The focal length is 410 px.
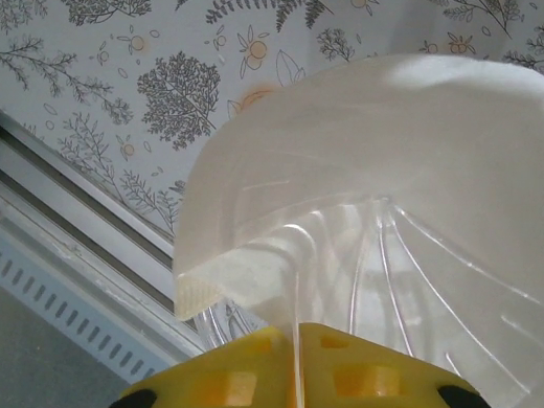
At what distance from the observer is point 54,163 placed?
30.5 centimetres

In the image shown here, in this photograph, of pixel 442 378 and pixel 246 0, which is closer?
pixel 442 378

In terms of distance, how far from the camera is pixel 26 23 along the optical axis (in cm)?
27.9

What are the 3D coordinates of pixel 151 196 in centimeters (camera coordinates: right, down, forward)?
(-8.6, -0.6, 29.6)

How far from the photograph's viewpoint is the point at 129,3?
0.262 m

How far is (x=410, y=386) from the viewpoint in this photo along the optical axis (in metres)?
0.064

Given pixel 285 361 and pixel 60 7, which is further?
pixel 60 7

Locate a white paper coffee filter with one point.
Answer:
(423,145)

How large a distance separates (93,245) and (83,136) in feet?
0.272

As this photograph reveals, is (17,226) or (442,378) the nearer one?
(442,378)

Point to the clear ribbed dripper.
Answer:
[538,355]

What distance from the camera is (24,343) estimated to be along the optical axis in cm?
35.8

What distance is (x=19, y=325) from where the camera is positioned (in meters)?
0.354

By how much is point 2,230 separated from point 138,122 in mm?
151

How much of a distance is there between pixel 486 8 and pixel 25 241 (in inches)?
14.25

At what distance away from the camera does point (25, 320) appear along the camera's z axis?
35.1cm

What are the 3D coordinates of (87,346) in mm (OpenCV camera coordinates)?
(-152, 117, 345)

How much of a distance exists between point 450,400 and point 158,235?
0.876 ft

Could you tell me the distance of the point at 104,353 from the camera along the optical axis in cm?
34.4
